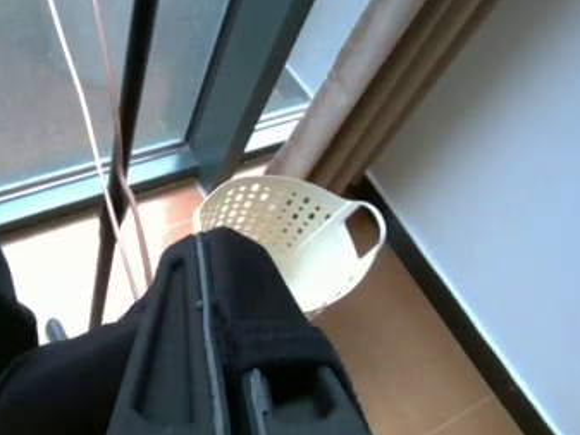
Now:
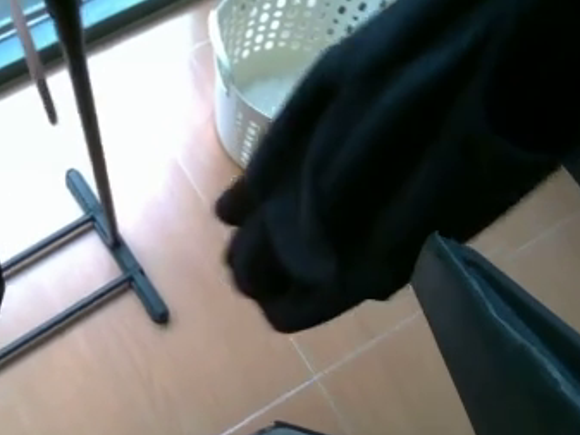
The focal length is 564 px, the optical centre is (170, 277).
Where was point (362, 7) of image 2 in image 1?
[311, 217]
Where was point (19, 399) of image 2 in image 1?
out of view
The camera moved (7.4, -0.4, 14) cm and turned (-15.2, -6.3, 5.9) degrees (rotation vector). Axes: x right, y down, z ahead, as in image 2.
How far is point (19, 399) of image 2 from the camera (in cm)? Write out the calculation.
In image 1: out of view, so can't triangulate
Depth ≈ 115.5 cm
